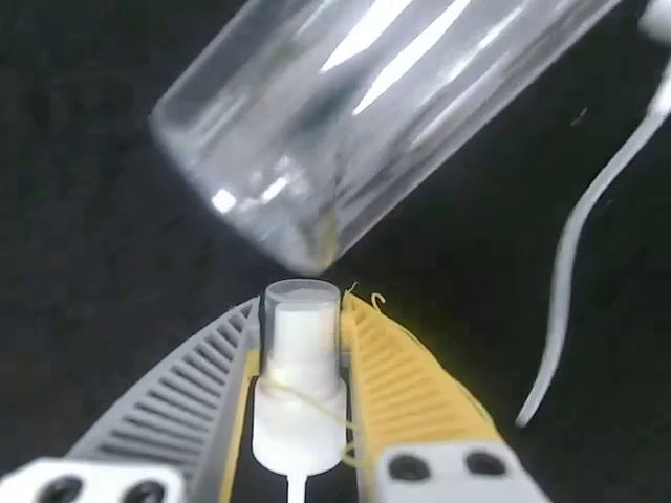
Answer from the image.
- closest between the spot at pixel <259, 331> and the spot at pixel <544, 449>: The spot at pixel <259, 331>.
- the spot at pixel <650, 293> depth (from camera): 15cm.
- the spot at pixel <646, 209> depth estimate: 14cm.
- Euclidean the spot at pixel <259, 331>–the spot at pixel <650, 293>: 12cm.
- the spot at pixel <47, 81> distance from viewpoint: 11cm.
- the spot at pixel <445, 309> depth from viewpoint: 14cm.
